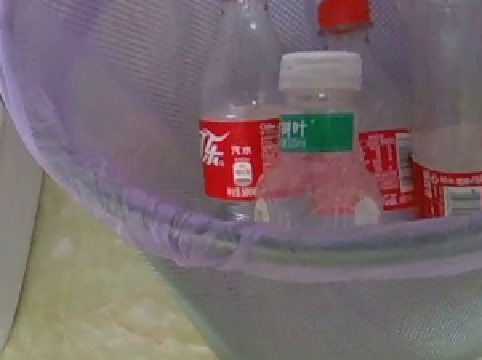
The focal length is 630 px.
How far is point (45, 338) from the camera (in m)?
0.485
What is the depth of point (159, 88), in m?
0.361
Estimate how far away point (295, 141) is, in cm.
31.1
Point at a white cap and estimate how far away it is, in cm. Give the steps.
Location: (316, 71)
Edge pixels: (281, 71), (361, 71)
Span in the image = 361 - 281 = 80 px
Physical span ~ 3.9 cm
Depth = focal length * physical span / span in the image = 630 * 3.9 / 80 = 30.7 cm
